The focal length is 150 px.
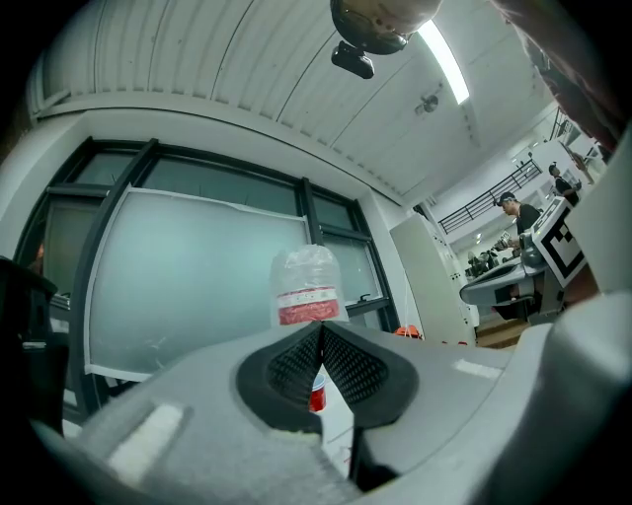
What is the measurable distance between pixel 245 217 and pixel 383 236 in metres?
1.60

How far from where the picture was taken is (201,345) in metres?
0.64

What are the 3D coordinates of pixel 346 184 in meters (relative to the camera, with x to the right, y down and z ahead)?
(0.395, -0.895, 1.956)

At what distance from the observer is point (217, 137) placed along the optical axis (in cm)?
103.5

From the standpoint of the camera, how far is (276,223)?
131.3 cm

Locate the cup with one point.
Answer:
[316,397]

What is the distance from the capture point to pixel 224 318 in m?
0.78

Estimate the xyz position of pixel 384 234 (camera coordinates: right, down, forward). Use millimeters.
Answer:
(860, -194, 1817)

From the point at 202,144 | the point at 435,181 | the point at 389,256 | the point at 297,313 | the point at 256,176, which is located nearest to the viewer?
the point at 297,313

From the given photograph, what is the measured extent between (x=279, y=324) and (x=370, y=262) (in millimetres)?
1616

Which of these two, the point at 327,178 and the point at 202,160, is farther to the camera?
the point at 327,178

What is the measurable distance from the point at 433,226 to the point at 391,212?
2.292 ft

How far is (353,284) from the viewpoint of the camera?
4.945 feet

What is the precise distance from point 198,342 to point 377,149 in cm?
271.1

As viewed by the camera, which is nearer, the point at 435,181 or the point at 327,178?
the point at 327,178

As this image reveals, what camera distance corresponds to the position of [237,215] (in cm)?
111.1

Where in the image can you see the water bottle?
(306,286)

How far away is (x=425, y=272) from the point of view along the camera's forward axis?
1359 millimetres

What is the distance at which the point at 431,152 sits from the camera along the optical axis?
1.83 metres
